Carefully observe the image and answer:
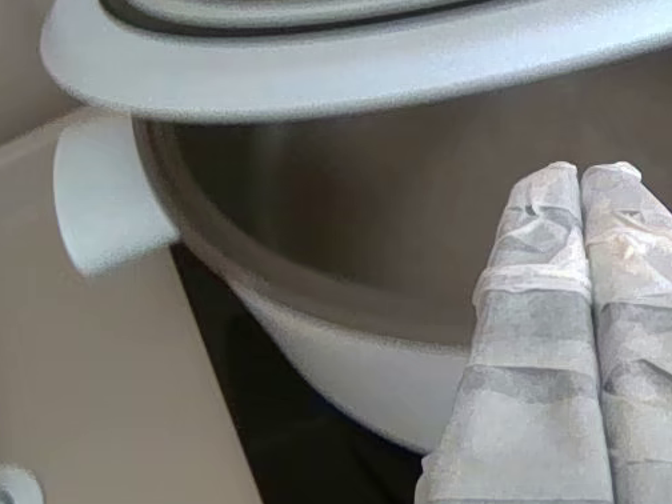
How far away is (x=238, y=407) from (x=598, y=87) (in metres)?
0.215

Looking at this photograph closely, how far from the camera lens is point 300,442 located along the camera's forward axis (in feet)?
1.142

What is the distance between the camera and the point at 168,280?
1.402 feet

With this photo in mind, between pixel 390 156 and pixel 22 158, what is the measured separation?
0.721 feet

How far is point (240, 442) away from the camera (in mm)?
357

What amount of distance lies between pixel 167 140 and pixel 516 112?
6.54 inches

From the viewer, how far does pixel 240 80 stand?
211 millimetres

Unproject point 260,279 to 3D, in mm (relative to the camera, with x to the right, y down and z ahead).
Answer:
(-21, 8, 268)

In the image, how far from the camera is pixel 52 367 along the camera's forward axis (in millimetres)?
420

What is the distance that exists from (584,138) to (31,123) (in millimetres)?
325

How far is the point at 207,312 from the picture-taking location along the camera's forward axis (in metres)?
0.405

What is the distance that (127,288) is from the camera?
43.3 centimetres

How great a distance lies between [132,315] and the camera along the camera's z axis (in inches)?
16.60

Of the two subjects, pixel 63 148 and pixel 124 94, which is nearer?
pixel 124 94

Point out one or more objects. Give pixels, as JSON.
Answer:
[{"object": "lid", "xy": [584, 23]}]

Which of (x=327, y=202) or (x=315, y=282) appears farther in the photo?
(x=327, y=202)

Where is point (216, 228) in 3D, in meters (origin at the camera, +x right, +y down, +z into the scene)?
(-0.036, -0.007, 0.286)
